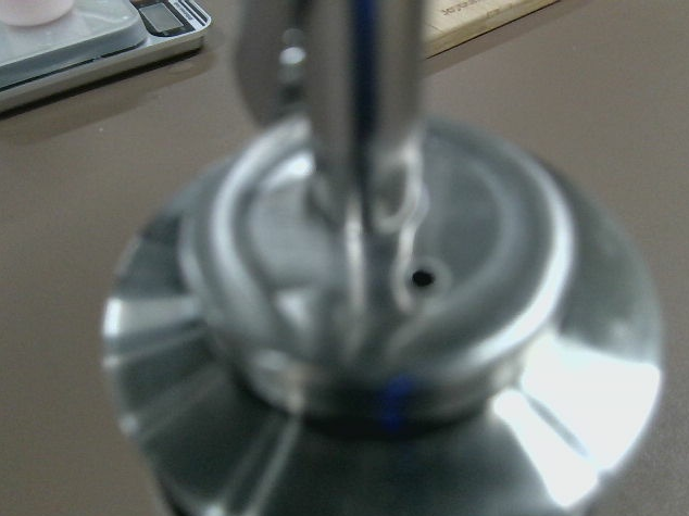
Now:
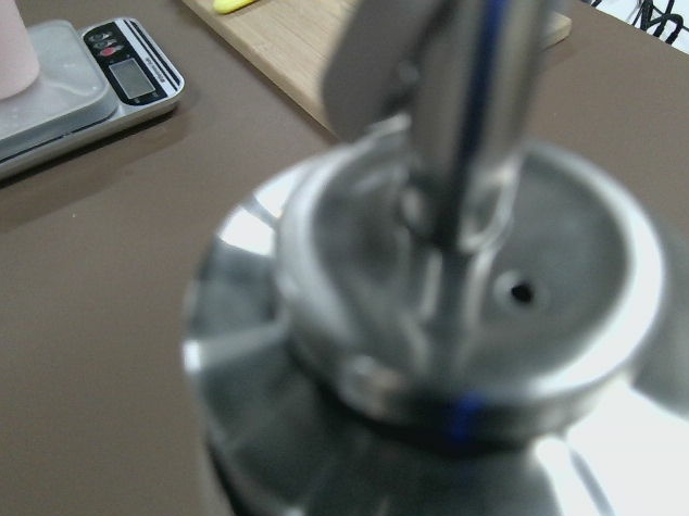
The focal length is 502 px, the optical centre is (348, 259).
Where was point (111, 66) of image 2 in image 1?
[141, 9]
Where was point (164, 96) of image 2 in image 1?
[192, 29]
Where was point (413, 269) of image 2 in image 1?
moved
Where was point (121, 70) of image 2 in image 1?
[150, 11]
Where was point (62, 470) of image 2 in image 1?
[80, 334]
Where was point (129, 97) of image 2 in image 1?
[158, 30]
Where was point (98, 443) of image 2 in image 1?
hidden
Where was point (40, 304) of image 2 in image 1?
[65, 199]
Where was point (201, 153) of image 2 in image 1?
[226, 81]
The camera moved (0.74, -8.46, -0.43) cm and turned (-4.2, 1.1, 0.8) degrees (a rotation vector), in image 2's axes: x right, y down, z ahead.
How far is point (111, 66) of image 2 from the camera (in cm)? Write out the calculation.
Match in image 1: (141, 9)
Lens distortion: small
Without the rotation = (141, 9) rotated by (4.2, -1.1, -0.8) degrees = (117, -38)
Parallax in y = -38 − 66 = -104 px
Pixels from centre = -38 − 259 = -297 px
Depth = (focal length × move down − pixels from centre × move ahead) ÷ parallax = (502 × (-8.46) − (-297) × (-0.43)) ÷ (-104) = (-4246.92 − 127.71) ÷ (-104) = -4374.63 ÷ (-104) = 42.1 cm
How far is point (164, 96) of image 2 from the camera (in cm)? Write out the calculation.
Match in image 1: (192, 29)
Lens distortion: small
Without the rotation = (192, 29) rotated by (4.2, -1.1, -0.8) degrees = (172, -16)
Parallax in y = -16 − 96 = -112 px
Pixels from centre = -16 − 259 = -275 px
Depth = (focal length × move down − pixels from centre × move ahead) ÷ parallax = (502 × (-8.46) − (-275) × (-0.43)) ÷ (-112) = (-4246.92 − 118.25) ÷ (-112) = -4365.17 ÷ (-112) = 39.0 cm
